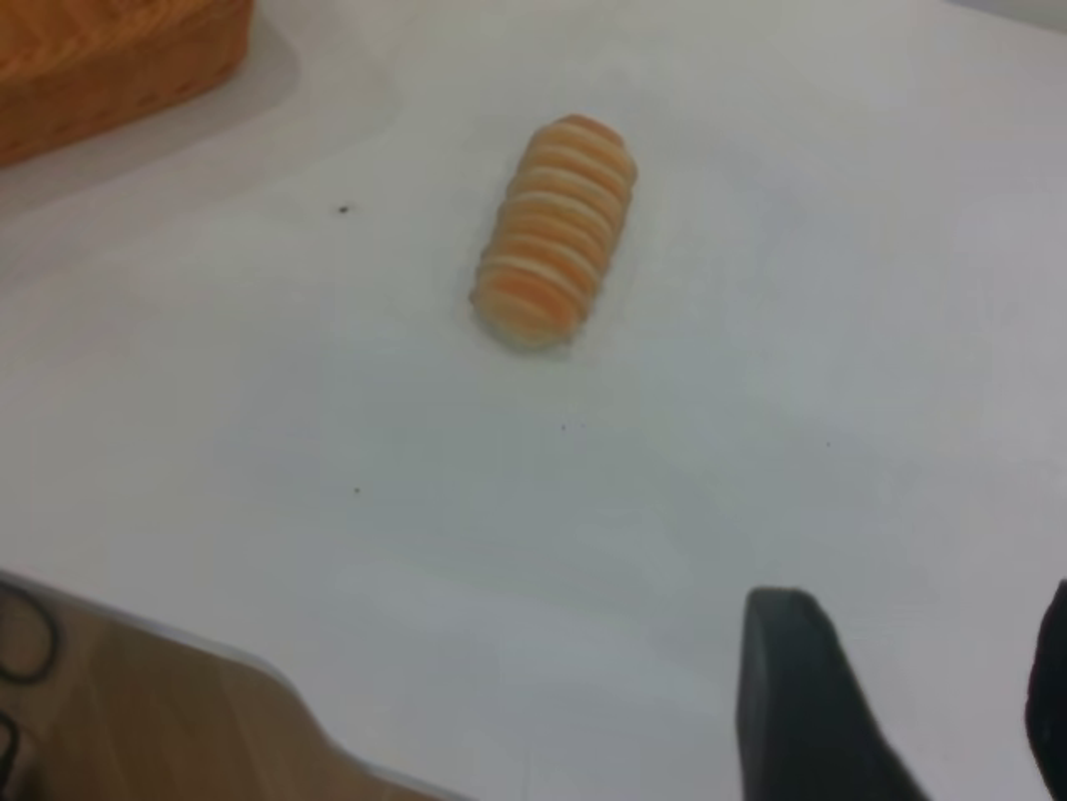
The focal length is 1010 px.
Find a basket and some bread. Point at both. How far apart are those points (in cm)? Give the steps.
Basket: at (100, 69), depth ≈ 50.7 cm
Bread: at (554, 234), depth ≈ 50.1 cm
Gap across the image ≈ 23.9 cm
Depth gap = 50.7 - 50.1 = 0.6 cm
Straight-line distance = √(gap across the image² + depth gap²) = √(23.9² + 0.6²) = 23.9 cm
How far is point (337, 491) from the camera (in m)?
0.47
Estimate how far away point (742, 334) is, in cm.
53.1
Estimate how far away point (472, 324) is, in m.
0.52
